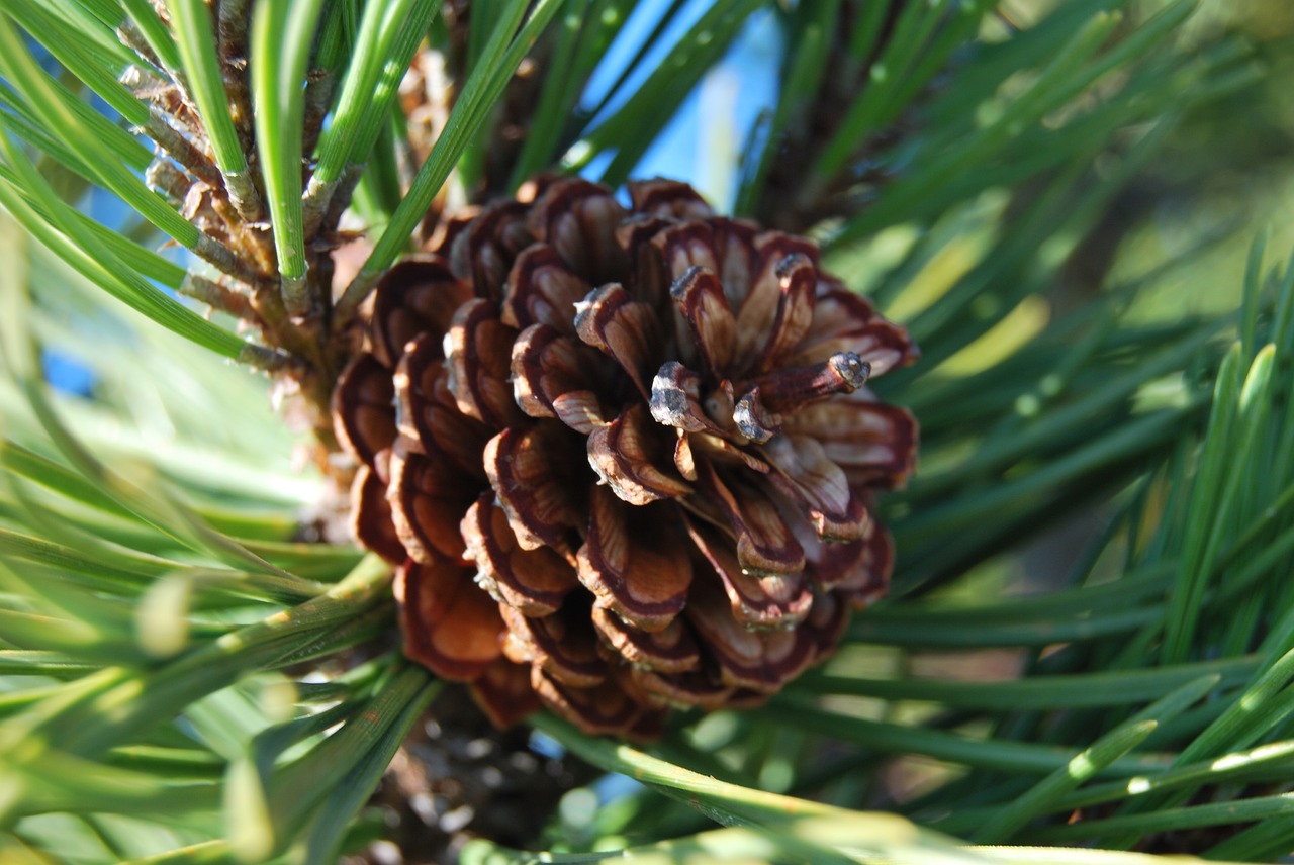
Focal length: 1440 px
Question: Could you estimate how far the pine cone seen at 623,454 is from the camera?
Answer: around 119 mm

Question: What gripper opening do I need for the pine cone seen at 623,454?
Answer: around 50 mm

